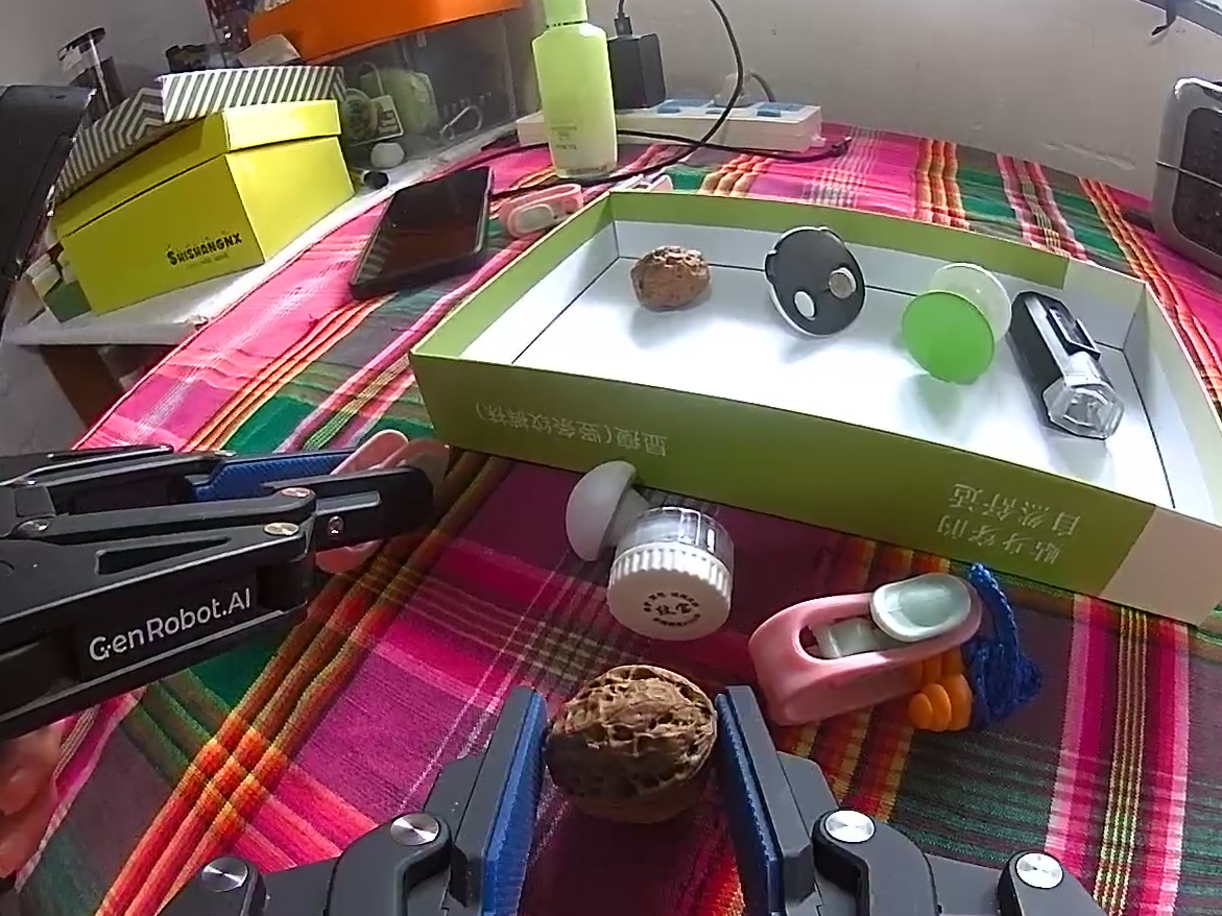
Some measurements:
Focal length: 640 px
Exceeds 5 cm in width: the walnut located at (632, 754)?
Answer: Nope
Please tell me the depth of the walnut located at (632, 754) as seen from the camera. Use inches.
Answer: About 4.0 in.
